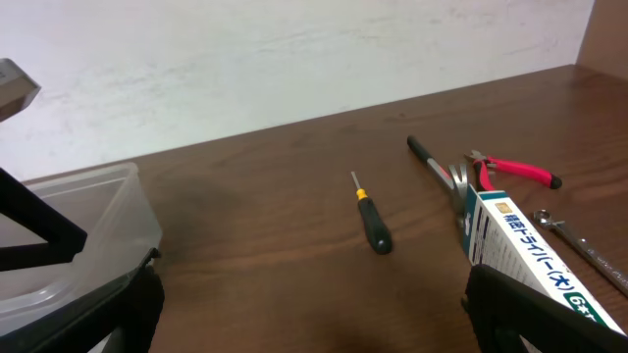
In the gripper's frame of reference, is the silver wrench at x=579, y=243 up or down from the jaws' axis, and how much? 9.6 cm down
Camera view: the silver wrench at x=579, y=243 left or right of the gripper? Right
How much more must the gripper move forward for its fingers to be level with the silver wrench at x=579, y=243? 15.4 cm
